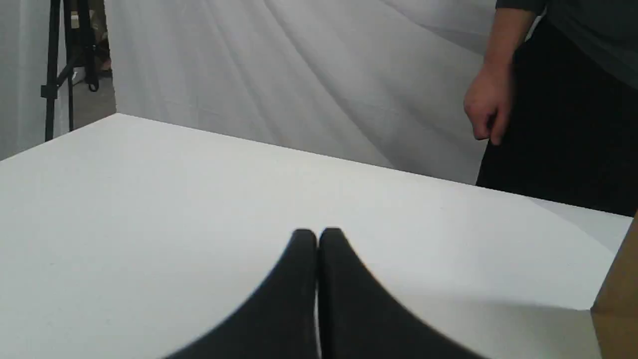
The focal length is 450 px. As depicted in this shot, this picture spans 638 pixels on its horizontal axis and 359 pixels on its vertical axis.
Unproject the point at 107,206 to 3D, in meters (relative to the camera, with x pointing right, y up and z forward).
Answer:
(-0.237, -0.062, 0.521)

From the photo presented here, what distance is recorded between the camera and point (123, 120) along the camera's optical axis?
0.77 meters

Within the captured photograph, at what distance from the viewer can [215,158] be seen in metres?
0.67

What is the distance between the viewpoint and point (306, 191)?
599 mm

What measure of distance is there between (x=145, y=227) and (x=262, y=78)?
1.822 ft

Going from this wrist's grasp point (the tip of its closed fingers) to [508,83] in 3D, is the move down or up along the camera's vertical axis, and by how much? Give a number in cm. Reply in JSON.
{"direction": "up", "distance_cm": 13.6}

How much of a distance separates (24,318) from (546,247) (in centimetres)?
53.0

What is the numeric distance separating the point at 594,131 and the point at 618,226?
0.17 m

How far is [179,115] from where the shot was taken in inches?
41.97

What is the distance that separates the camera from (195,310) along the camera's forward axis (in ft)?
1.26

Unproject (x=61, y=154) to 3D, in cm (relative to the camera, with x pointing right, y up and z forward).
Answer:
(-35.1, -0.2, 63.0)

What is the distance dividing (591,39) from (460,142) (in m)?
0.34

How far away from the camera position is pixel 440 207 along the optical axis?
0.59 metres

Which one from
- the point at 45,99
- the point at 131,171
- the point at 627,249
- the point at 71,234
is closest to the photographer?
the point at 627,249

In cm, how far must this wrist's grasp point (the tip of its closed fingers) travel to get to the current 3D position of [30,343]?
32.6

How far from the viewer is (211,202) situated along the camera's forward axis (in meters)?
0.55

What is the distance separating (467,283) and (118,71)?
92.4 centimetres

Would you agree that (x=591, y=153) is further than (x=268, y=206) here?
Yes

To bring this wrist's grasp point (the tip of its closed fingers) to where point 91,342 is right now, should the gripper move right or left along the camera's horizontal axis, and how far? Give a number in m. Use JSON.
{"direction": "left", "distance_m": 0.171}

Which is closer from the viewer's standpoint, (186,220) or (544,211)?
(186,220)

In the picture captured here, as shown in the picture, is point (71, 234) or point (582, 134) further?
point (582, 134)

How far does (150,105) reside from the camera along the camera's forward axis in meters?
1.08

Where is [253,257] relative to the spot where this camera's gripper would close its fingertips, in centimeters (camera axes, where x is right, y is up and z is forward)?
(-6.4, -7.7, 33.8)

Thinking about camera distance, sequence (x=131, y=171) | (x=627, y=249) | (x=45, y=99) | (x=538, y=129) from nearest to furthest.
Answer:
(x=627, y=249) < (x=131, y=171) < (x=538, y=129) < (x=45, y=99)

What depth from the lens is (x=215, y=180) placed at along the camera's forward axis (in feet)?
1.98

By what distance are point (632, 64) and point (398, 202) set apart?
38.9 centimetres

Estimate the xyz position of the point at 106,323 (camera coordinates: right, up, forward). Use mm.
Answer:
(-167, -137, 364)
